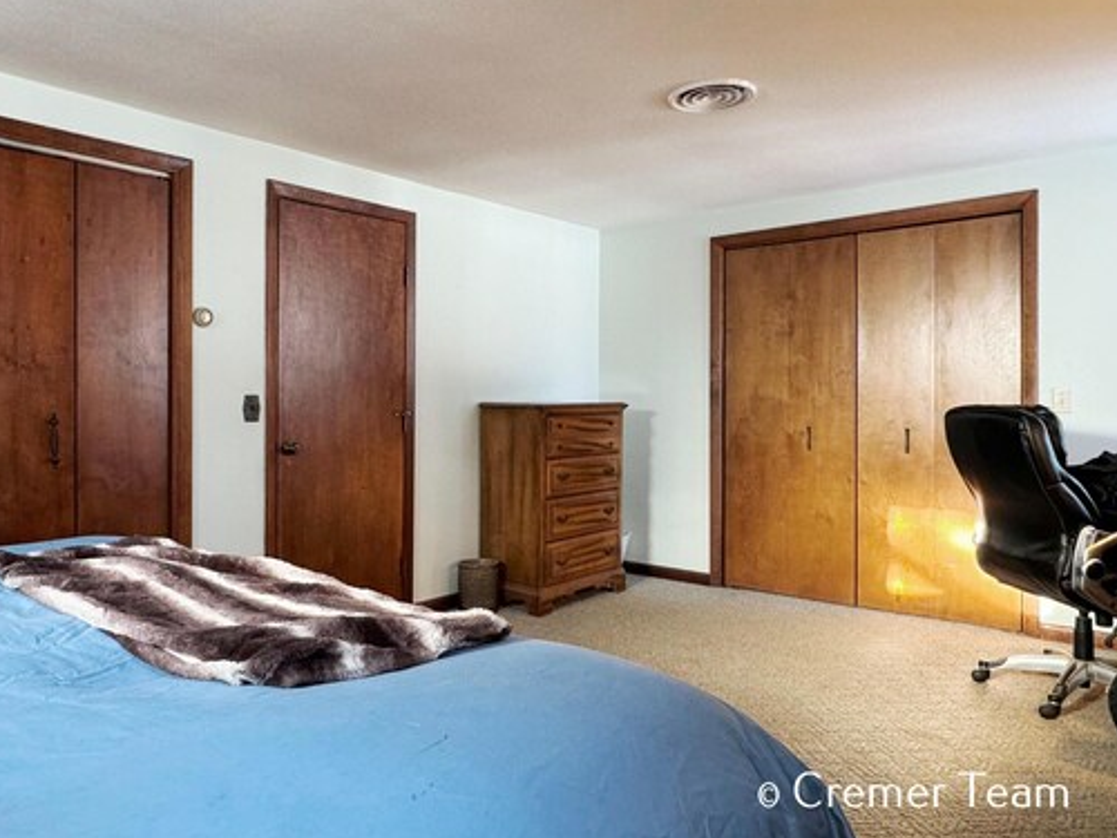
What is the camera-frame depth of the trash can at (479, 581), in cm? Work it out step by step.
Edges: (479, 557), (479, 608)
Real size across the line of sight ≈ 27.0 cm
Size in pixels = 608 - 557 = 51 px
Focal length ≈ 830 px
Distance from the camera = focal length · real size / size in pixels = 830 · 27.0 / 51 = 439.4 cm
